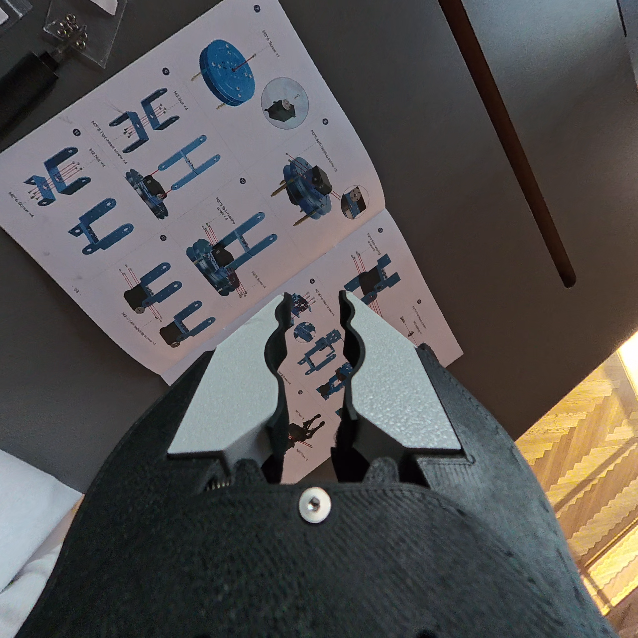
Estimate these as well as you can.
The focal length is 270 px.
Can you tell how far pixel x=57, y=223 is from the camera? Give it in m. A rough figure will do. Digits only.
0.22
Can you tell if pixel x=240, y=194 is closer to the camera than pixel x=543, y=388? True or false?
true
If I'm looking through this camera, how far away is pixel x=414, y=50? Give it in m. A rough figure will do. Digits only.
0.25
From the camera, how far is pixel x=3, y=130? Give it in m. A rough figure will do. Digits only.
0.20
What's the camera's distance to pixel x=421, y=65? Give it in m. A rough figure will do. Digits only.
0.25
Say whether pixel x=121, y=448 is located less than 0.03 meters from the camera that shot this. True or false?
false
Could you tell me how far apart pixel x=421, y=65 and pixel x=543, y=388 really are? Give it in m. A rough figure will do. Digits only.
0.44
